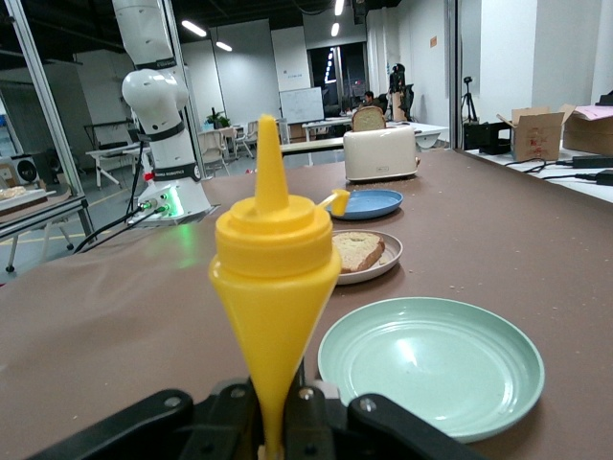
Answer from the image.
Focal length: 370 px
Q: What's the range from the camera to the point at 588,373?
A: Roughly 33.1 centimeters from the viewpoint.
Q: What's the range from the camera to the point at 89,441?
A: Roughly 9.5 centimeters from the viewpoint.
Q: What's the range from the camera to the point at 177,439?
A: Roughly 10.4 centimeters from the viewpoint.
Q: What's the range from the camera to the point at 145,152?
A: Roughly 106.5 centimeters from the viewpoint.
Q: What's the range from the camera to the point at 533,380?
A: Roughly 30.5 centimeters from the viewpoint.
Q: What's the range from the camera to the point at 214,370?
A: Roughly 40.1 centimeters from the viewpoint.
